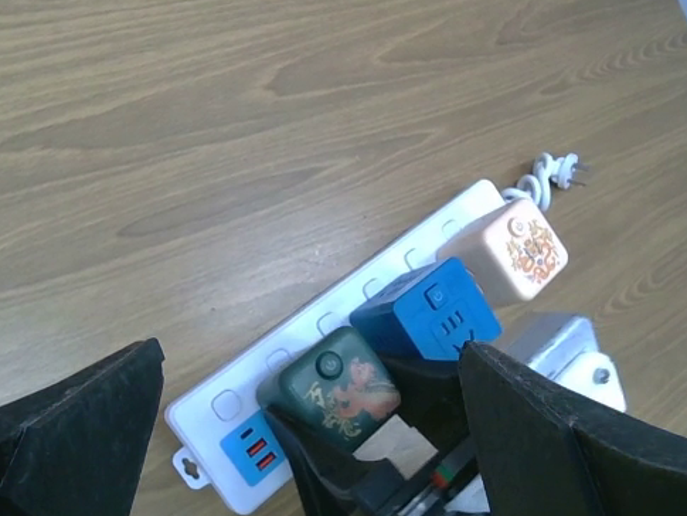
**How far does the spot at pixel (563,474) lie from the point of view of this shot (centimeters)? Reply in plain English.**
From the lens, the spot at pixel (563,474) is about 8.4 centimeters away.

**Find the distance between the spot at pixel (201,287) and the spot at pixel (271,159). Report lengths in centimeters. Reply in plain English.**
In the real scene, the spot at pixel (201,287) and the spot at pixel (271,159) are separated by 10.8 centimeters, point to point.

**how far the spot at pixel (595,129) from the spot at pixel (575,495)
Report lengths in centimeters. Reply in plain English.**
Going straight from the spot at pixel (595,129) to the spot at pixel (575,495) covers 55.1 centimeters.

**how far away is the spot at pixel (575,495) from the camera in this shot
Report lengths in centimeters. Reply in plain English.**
Seen from the camera, the spot at pixel (575,495) lies at a depth of 8.0 centimeters.

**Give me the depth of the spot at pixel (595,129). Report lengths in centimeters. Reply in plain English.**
The spot at pixel (595,129) appears at a camera distance of 56.0 centimeters.

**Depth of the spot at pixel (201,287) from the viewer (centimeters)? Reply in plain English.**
The camera is separated from the spot at pixel (201,287) by 36.3 centimeters.

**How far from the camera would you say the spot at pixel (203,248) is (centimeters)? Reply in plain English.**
From where the picture was taken, the spot at pixel (203,248) is about 36.9 centimeters away.

